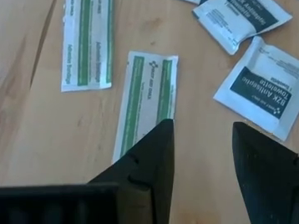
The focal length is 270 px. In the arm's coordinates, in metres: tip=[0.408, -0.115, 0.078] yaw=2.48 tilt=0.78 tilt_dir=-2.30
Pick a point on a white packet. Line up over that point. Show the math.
White packet: at (267, 86)
Spot straight below the gripper: (192, 158)
Gap right in the picture ≈ 0.051 m
Gap up in the picture ≈ 0.046 m
Picture right, in the arm's axes = (cos(yaw), sin(yaw)) = (cos(2.48), sin(2.48)) = (-0.789, 0.614)
Picture up, in the arm's axes = (-sin(yaw), cos(yaw)) = (-0.614, -0.789)
Move = gap right · picture right + gap up · picture up = 0.051 · (-0.789, 0.614) + 0.046 · (-0.614, -0.789) = (-0.068, -0.005) m
Goal = tip + move = (0.408, -0.115) + (-0.068, -0.005) = (0.340, -0.120) m
Distance to move = √((-0.068)² + (-0.005)²) = 0.068 m
Lined up to begin with (within 0.02 m)? 0.068 ≥ 0.02, so no
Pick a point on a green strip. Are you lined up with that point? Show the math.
Green strip: at (148, 96)
Spot straight below the gripper: (192, 158)
Gap right in the picture ≈ -0.029 m
Gap up in the picture ≈ 0.040 m
Picture right, in the arm's axes = (cos(yaw), sin(yaw)) = (cos(2.48), sin(2.48)) = (-0.789, 0.614)
Picture up, in the arm's axes = (-sin(yaw), cos(yaw)) = (-0.614, -0.789)
Move = gap right · picture right + gap up · picture up = -0.029 · (-0.789, 0.614) + 0.040 · (-0.614, -0.789) = (-0.002, -0.049) m
Goal = tip + move = (0.408, -0.115) + (-0.002, -0.049) = (0.406, -0.164) m
Distance to move = √((-0.002)² + (-0.049)²) = 0.049 m
Lined up (within 0.02 m)? 0.049 ≥ 0.02, so no
